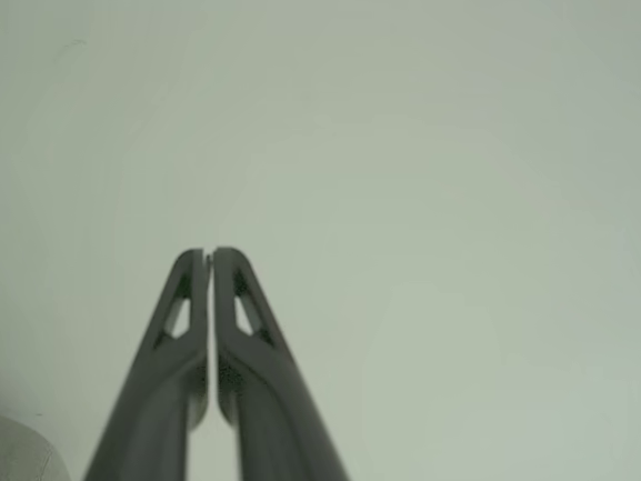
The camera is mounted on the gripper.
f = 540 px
Compute the depth difference, the surface at column 576, row 196 minus the surface at column 27, row 24.
Options: 2 inches | 9 inches | 5 inches | 1 inch
9 inches

Compute the depth difference, the surface at column 466, row 127 minus the surface at column 133, row 12.
Options: 10 inches | 5 inches
5 inches

Could you check if the surface at column 431, row 31 is closer to the camera than 41 inches?
Options: No | Yes
Yes

how far away is the surface at column 466, row 127 from the surface at column 164, row 27
Options: 13 inches | 6 inches
13 inches

please estimate depth for the surface at column 164, row 27
Options: 20 inches | 33 inches
20 inches

distance from camera to the surface at column 446, row 41?
Options: 23 inches | 11 inches
23 inches

Between the surface at column 576, row 196 and the surface at column 446, row 41, how far is it?
Options: 20 inches | 10 inches | 5 inches
10 inches

